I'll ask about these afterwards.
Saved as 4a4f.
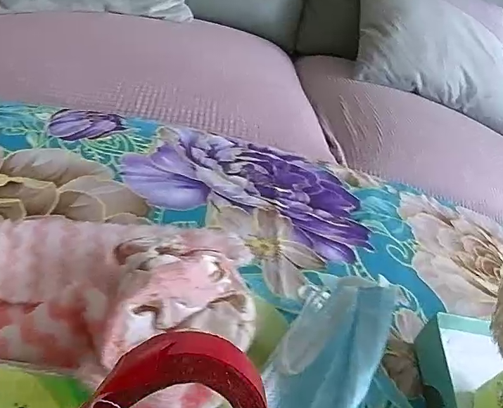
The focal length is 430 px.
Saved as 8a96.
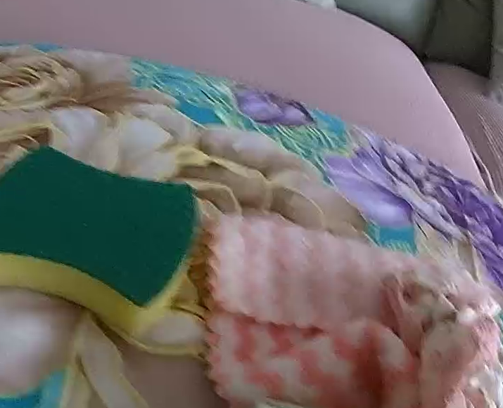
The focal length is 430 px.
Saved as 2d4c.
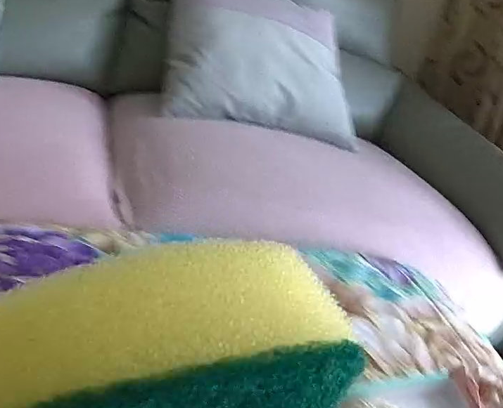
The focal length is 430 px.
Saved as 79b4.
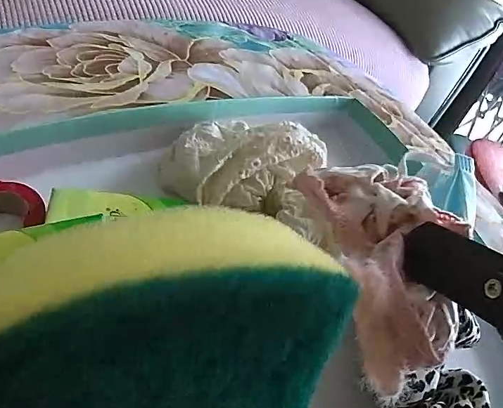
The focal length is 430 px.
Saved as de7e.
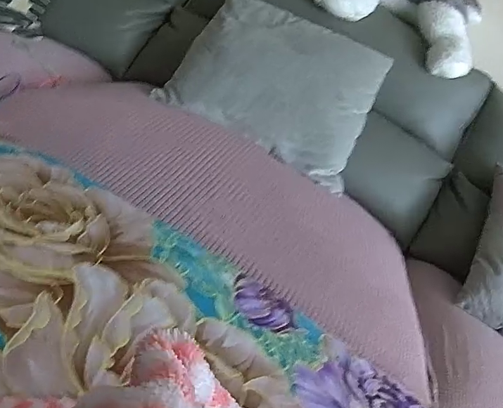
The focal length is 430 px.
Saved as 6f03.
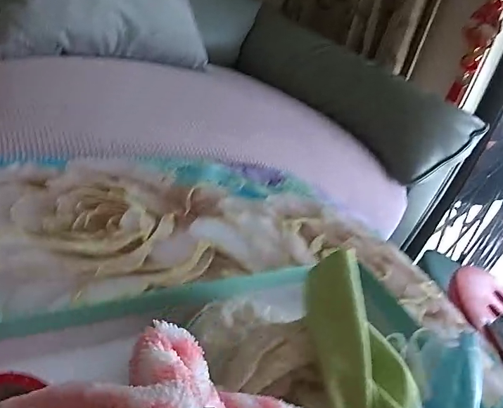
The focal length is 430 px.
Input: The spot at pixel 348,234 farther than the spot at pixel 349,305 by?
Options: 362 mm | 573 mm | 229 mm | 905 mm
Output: 229 mm
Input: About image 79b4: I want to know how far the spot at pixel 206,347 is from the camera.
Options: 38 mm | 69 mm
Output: 69 mm
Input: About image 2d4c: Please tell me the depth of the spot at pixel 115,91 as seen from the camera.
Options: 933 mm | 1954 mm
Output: 933 mm
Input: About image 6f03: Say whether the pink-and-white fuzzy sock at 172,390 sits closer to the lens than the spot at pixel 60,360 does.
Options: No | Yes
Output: Yes
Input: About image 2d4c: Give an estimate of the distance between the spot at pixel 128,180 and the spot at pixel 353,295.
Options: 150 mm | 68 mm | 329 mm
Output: 329 mm
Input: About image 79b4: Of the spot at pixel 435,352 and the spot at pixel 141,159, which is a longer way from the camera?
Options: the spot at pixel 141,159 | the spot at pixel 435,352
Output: the spot at pixel 141,159
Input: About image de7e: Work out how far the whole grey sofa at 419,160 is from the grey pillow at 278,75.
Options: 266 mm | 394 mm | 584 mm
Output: 394 mm
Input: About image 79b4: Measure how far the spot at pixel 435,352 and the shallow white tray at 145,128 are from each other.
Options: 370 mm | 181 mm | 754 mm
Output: 181 mm
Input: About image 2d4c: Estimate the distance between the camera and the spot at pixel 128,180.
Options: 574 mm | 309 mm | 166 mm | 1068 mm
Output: 574 mm
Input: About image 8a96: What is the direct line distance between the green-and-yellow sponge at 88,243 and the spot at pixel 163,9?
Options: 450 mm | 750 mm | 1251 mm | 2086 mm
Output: 450 mm
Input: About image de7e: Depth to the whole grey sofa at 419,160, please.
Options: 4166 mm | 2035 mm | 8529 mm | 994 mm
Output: 994 mm
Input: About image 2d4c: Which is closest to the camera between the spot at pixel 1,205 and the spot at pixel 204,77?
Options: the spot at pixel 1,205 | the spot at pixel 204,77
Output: the spot at pixel 1,205
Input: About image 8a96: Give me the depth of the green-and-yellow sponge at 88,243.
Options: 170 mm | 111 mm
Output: 170 mm
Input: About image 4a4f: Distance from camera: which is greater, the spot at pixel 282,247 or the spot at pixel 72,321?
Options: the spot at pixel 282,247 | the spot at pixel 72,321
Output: the spot at pixel 282,247
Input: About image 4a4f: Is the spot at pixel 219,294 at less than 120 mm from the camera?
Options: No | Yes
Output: No
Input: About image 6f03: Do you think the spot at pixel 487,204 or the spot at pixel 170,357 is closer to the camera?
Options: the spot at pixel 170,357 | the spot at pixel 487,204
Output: the spot at pixel 170,357
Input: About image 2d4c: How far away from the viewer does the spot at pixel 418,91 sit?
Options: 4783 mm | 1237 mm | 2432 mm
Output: 1237 mm
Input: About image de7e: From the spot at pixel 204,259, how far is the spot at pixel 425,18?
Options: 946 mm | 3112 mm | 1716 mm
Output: 946 mm
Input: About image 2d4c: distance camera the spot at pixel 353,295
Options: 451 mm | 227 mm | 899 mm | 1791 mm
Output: 451 mm
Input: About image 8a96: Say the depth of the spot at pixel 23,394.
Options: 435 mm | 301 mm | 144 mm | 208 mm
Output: 144 mm
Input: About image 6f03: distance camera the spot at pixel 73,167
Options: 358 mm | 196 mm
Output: 358 mm
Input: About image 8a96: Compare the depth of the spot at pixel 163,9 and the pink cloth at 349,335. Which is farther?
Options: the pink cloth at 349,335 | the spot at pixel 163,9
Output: the spot at pixel 163,9
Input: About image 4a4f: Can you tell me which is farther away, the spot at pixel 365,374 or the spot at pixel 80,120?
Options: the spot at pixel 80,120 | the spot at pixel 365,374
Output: the spot at pixel 80,120
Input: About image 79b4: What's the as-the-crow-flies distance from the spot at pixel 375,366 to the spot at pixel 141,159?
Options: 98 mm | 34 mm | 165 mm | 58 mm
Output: 165 mm
